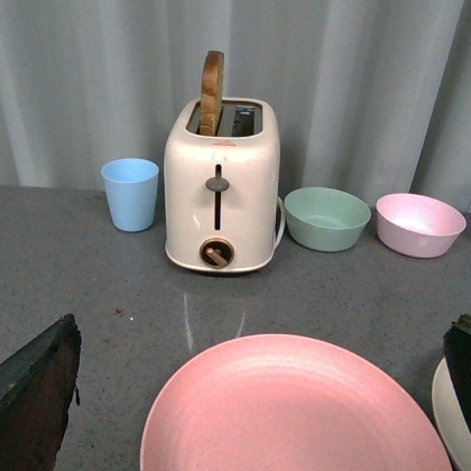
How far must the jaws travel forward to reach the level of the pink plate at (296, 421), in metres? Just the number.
0.177
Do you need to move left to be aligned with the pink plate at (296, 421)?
No.
